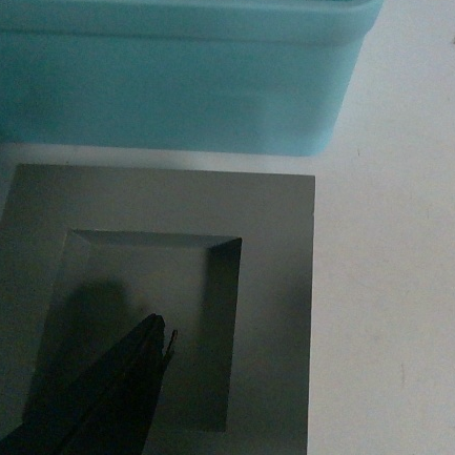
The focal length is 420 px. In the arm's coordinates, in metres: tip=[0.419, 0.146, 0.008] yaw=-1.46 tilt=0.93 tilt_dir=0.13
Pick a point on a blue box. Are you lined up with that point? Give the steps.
Blue box: at (204, 59)
Where the gripper would land if lowered straight down: (313, 326)
Error right in the picture: about -0.035 m
Error up in the picture: about 0.084 m
Picture right, in the arm's axes = (cos(yaw), sin(yaw)) = (cos(-1.46), sin(-1.46)) = (0.111, -0.994)
Picture up, in the arm's axes = (-sin(yaw), cos(yaw)) = (0.994, 0.111)
Move = error right * picture right + error up * picture up = -0.035 * (0.111, -0.994) + 0.084 * (0.994, 0.111) = (0.080, 0.044) m
New position = tip + move = (0.419, 0.146) + (0.080, 0.044) = (0.499, 0.190) m
Distance to move = sqrt(0.080^2 + 0.044^2) = 0.091 m
Lined up (within 0.02 m)? 0.091 >= 0.02, so no
